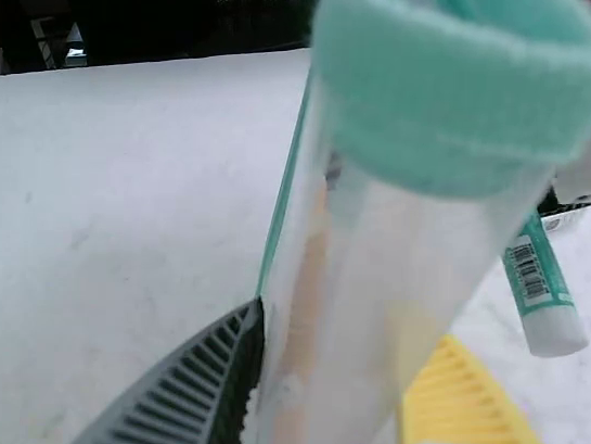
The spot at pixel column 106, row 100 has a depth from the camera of 39.4 cm.
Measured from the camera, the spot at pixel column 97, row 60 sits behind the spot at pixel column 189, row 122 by 22.1 cm.
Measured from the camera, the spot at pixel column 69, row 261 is 29.0 cm away.
